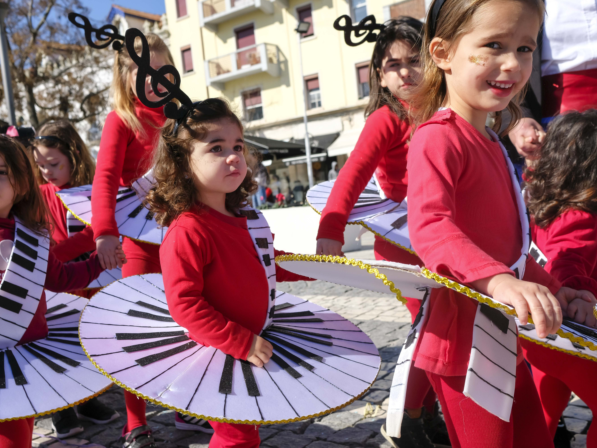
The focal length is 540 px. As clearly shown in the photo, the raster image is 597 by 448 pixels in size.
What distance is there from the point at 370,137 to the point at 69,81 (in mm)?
16644

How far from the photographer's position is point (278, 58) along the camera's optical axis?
25064 mm

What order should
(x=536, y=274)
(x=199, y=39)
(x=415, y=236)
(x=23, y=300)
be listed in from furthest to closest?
1. (x=199, y=39)
2. (x=23, y=300)
3. (x=536, y=274)
4. (x=415, y=236)

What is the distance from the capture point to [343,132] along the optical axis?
2286 cm

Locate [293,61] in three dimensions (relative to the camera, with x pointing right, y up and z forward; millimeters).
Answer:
(-217, 7371, 24563)

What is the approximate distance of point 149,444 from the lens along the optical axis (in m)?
2.59

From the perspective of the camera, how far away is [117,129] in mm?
2893

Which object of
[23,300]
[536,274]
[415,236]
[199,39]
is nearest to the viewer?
[415,236]

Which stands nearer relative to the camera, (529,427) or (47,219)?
(529,427)

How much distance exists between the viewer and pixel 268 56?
2490 centimetres

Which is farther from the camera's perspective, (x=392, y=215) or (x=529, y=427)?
(x=392, y=215)

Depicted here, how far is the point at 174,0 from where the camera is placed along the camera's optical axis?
89.9 ft

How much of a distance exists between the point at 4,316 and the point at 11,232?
42 centimetres

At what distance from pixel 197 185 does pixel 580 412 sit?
2296 mm

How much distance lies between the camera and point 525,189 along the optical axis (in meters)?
2.62

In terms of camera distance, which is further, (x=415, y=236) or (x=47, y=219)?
(x=47, y=219)

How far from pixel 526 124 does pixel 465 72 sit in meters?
1.43

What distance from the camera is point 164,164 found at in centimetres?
217

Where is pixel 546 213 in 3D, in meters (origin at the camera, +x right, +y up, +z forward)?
(1.04, 0.04, 2.28)

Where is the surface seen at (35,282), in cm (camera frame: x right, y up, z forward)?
(-118, -26, 239)

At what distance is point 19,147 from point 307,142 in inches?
740

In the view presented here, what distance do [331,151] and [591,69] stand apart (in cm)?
1953

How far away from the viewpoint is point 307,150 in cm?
2053
